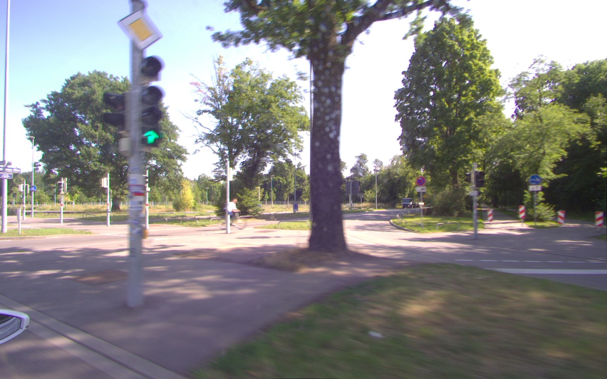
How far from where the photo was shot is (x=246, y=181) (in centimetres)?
2739

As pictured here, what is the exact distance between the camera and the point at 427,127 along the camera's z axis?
33161mm

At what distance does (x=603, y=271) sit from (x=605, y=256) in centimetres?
307

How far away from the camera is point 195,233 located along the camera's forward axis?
15.4 meters

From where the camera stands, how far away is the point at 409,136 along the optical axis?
34.0m

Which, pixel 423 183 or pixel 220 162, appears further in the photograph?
pixel 220 162

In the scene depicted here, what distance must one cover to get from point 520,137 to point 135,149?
5005 centimetres

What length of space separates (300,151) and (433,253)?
804 inches

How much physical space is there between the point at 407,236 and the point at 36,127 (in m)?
48.0

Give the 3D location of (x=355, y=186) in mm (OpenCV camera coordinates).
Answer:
(8506, -1364, 50982)

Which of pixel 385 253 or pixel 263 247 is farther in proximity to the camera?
pixel 263 247

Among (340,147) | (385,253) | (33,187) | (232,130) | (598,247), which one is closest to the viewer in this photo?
(340,147)

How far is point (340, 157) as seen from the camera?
797 centimetres

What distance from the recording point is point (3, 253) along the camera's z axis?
8558mm

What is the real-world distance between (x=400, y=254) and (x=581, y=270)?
420 cm

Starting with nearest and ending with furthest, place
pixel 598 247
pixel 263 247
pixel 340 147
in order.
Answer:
pixel 340 147 → pixel 263 247 → pixel 598 247

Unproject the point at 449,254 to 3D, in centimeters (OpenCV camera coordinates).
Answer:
(455, 177, 969)

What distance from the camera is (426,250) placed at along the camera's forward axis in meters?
10.3

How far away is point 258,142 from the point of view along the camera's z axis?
89.6 ft

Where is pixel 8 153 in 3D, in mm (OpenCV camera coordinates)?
(-14182, -1949, 14890)

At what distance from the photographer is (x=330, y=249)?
7.55 m

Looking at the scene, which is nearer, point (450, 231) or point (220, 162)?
point (450, 231)

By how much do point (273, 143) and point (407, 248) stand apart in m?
17.0
